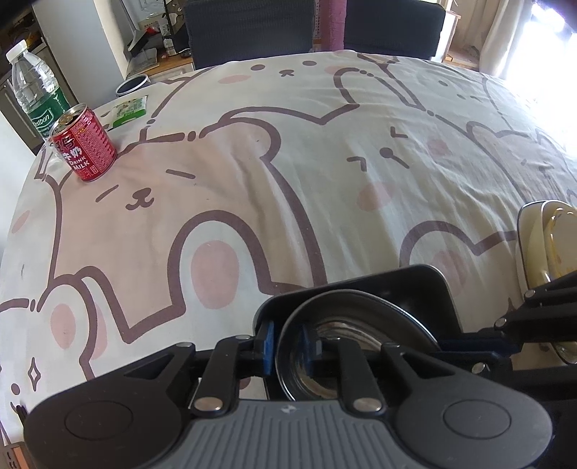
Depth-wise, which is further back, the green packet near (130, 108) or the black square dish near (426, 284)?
the green packet
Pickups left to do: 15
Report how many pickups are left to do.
There are 15 pickups left to do.
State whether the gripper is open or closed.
The gripper is open, with a gap between its fingers.
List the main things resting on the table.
bottle, red can, green packet, black dish, bowls
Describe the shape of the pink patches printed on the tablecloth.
The pink patches are rounded ovals.
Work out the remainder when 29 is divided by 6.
The remainder is 5.
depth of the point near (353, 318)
roughly 16.4cm
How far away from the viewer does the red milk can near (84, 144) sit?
roughly 22.8cm
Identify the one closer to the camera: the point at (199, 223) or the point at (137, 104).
the point at (199, 223)
